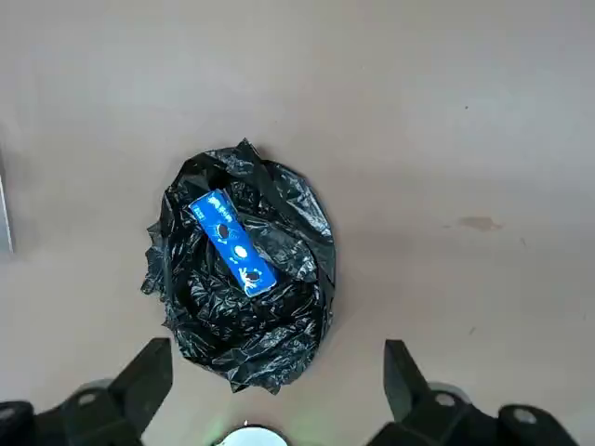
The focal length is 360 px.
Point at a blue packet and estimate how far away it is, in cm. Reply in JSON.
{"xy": [214, 211], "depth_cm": 54.1}
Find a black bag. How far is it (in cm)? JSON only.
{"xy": [261, 339], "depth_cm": 61.3}
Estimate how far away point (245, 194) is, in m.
0.506
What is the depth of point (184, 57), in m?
0.545
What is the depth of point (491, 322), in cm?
65.9
